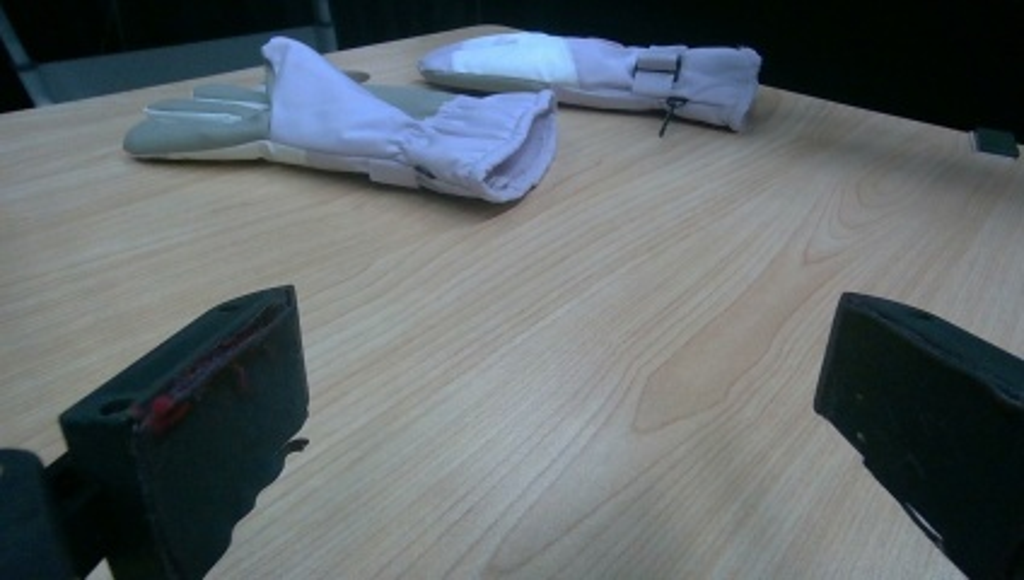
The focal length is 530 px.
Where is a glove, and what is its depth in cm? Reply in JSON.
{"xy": [460, 146], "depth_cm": 25.5}
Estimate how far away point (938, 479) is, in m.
0.069
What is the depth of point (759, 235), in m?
0.248
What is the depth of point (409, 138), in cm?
26.0
